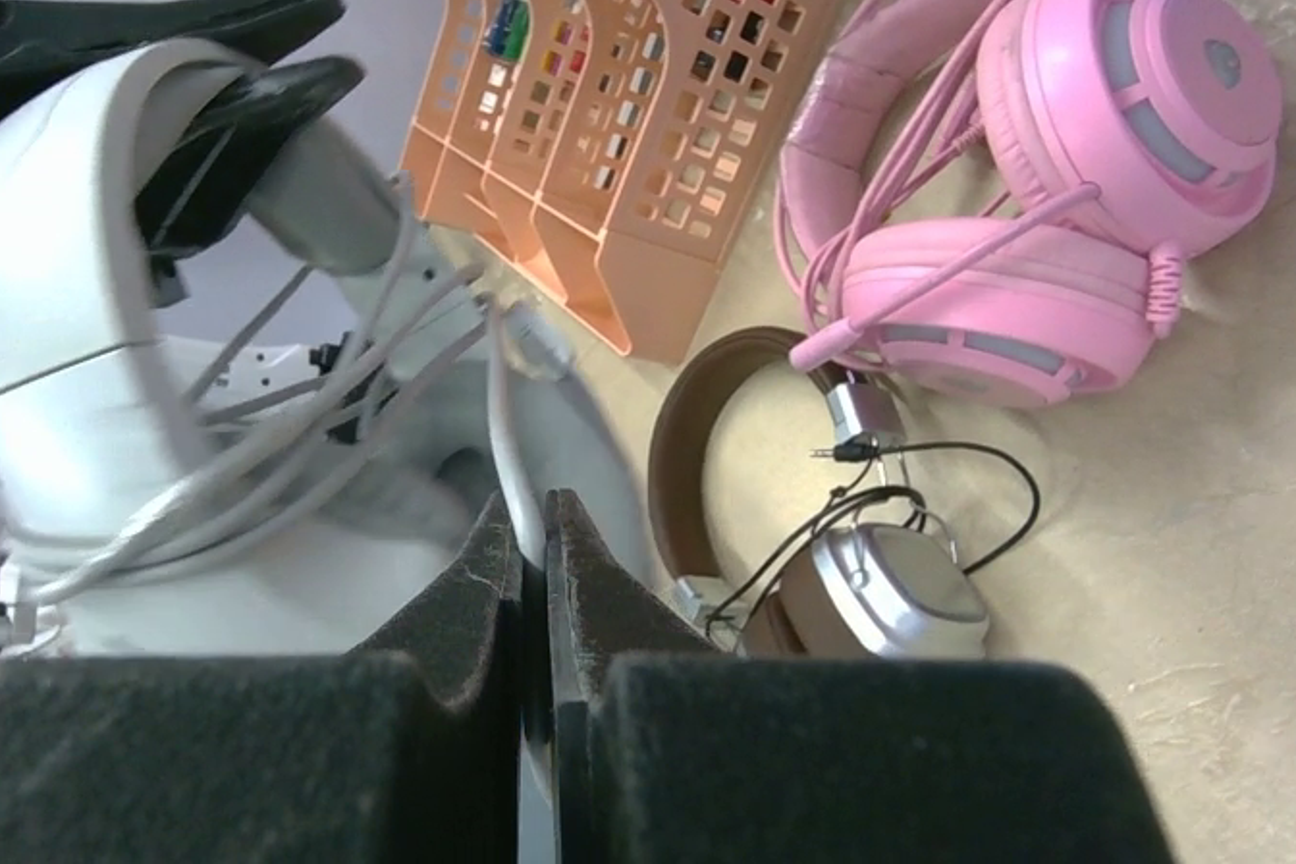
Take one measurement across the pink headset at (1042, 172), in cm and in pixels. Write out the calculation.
Real size ≈ 18.6 cm
Edges: (782, 172), (1273, 172)
Size in the image = 1273 − 782 = 491 px
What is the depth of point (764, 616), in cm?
35.7
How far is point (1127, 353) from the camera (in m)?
0.27
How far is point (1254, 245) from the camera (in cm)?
28.5
